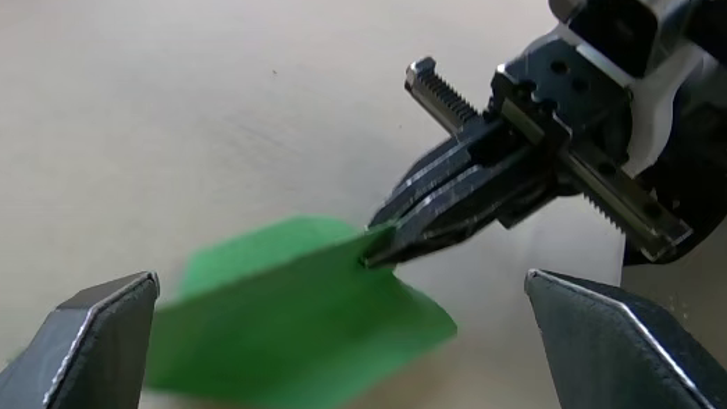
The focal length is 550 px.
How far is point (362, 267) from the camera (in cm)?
19.6
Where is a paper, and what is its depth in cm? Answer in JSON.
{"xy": [281, 326], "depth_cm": 18.0}
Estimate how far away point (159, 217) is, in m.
0.206
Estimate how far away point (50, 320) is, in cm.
7.5
